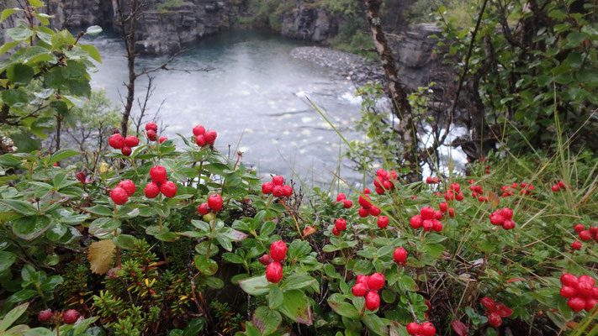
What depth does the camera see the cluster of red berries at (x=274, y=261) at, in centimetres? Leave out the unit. 17
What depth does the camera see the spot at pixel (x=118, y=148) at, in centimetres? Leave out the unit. 20
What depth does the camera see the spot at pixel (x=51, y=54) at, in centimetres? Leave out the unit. 22
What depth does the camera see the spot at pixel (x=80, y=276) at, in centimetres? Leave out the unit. 18
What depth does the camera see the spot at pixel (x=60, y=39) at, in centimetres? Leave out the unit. 22
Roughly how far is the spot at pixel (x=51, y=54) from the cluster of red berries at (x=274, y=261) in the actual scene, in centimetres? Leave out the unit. 17
